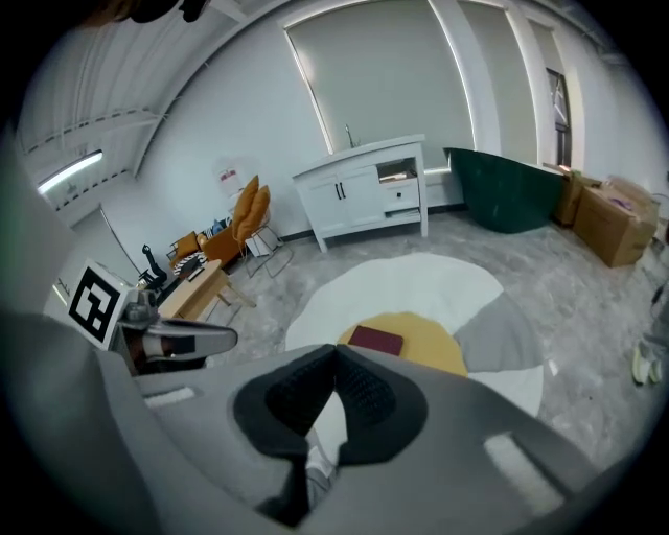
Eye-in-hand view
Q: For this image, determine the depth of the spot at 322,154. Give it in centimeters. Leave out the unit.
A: 132.9
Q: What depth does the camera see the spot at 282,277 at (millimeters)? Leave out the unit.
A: 1376
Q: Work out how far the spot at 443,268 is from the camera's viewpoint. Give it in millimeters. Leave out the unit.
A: 581
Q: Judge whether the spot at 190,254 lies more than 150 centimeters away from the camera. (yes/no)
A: Yes
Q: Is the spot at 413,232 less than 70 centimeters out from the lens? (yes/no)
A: No
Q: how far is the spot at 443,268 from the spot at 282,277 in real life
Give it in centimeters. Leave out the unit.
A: 122.0
